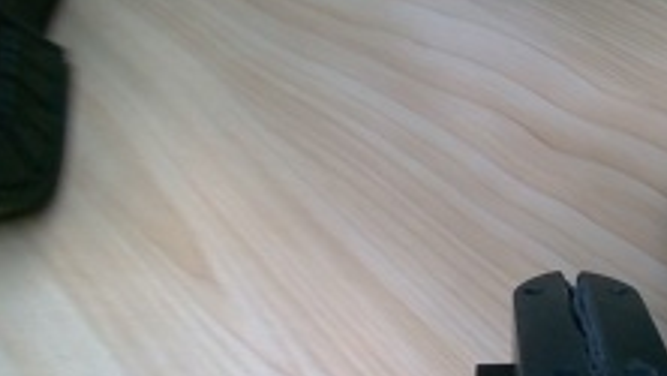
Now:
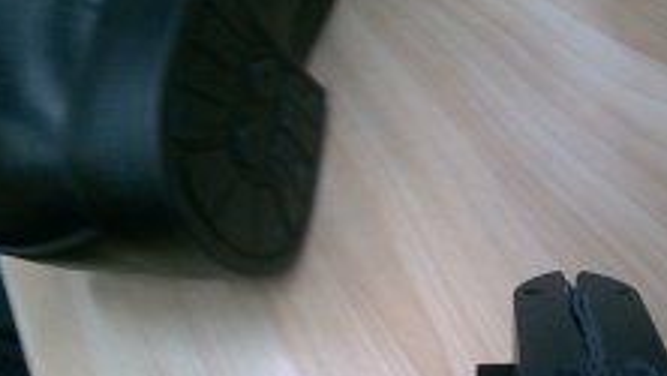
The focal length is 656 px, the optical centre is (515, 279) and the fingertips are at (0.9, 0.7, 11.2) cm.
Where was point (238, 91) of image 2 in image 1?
out of view
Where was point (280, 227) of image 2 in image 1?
[19, 162]
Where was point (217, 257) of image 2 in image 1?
out of view
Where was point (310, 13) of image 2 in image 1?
out of view
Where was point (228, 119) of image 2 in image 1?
out of view
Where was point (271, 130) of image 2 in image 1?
out of view
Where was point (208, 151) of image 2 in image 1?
out of view
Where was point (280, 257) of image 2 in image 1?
[24, 188]
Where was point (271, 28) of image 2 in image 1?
out of view
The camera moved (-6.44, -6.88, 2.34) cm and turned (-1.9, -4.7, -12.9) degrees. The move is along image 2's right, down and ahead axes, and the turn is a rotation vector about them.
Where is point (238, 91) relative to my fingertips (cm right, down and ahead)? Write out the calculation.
In image 1: out of view, so can't triangulate
Estimated depth ≈ 20.4 cm
Right of the camera = (x - centre x) × depth / focal length = (238 - 515) × 20.4 / 656 = -8.6 cm
Down from the camera = (y - centre y) × depth / focal length = (91 - 279) × 20.4 / 656 = -5.8 cm
From the fingertips = (right, down, depth) - fingertips = (-8.6, -5.8, 20.4) - (0.9, 0.7, 11.2) = (-9.5, -6.5, 9.2) cm
Would the fingertips close on that exact spot? no
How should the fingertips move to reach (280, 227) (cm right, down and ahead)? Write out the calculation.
In image 1: (19, 162)
Lens distortion: small
Without the rotation = (19, 162) rotated by (1.9, 4.7, 12.9) degrees = (133, 49)
Shift in y = 49 - 227 = -178 px
Pixels from centre = 49 - 279 = -230 px
Depth = (focal length × move down - pixels from centre × move ahead) / shift = (656 × (-6.88) - (-230) × 2.34) / (-178) = (-4513.28 - (-538.2)) / (-178) = -3975.08 / (-178) = 22.3 cm
Right of the camera = (x - centre x) × depth / focal length = (280 - 515) × 22.3 / 656 = -8.0 cm
Down from the camera = (y - centre y) × depth / focal length = (227 - 279) × 22.3 / 656 = -1.8 cm
From the fingertips = (right, down, depth) - fingertips = (-8.0, -1.8, 22.3) - (0.9, 0.7, 11.2) = (-8.9, -2.5, 11.1) cm
Would the fingertips close on that exact spot? no
